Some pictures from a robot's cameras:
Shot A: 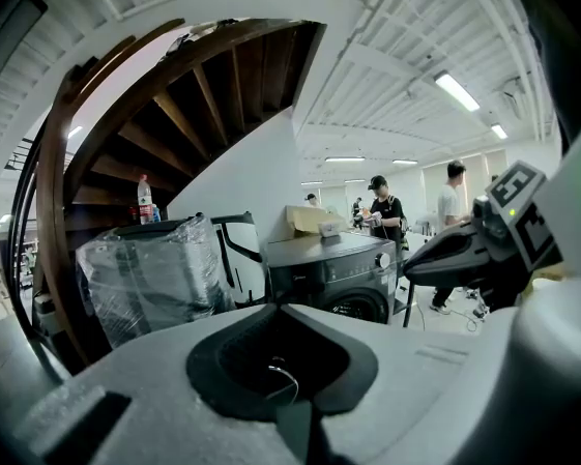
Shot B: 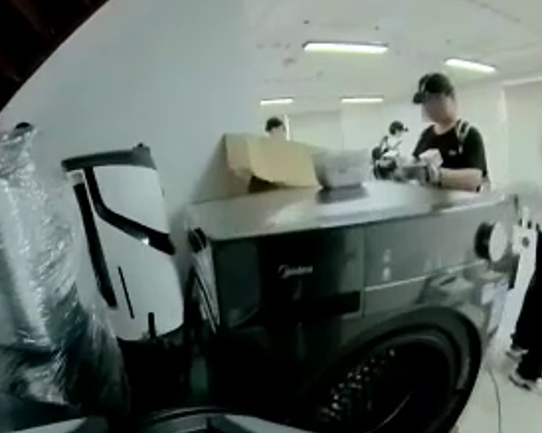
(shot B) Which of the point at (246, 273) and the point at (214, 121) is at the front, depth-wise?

The point at (246, 273).

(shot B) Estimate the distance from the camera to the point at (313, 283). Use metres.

0.42 m.

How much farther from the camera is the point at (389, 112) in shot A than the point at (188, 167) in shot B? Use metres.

0.47 m.

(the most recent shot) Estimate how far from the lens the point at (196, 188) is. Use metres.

1.70 m.

